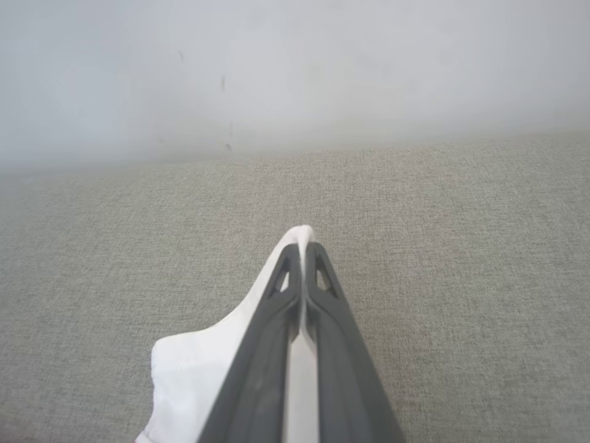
What's the front-to-back distance from the point at <85, 418> to the point at <176, 143>, relative to the camera in millimeters? No need to be exact. Answer in JSON.

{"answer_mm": 283}

please estimate depth for the point at <563, 362>
Give it in millimeters. No need to be exact. Answer in JSON.

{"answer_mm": 124}

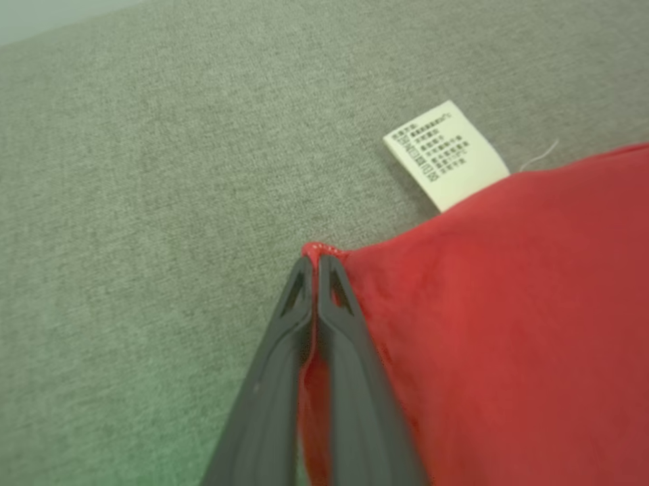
please estimate depth for the point at <205, 102>
Give it in millimeters. No need to be exact. Answer in JSON.

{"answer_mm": 127}

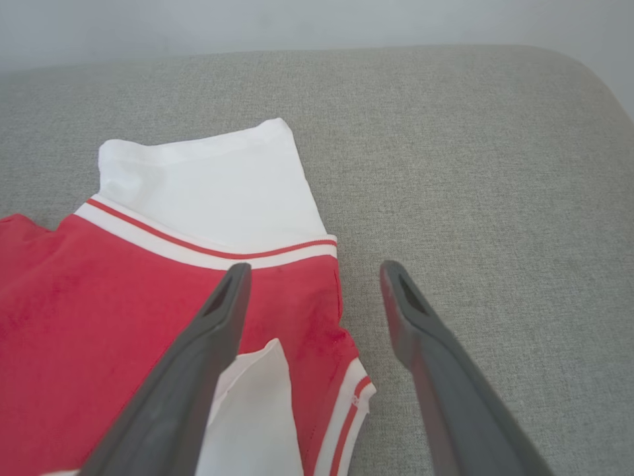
please estimate depth for the point at <629, 328>
Give it in millimeters. No need to be exact. Answer in JSON.

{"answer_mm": 174}

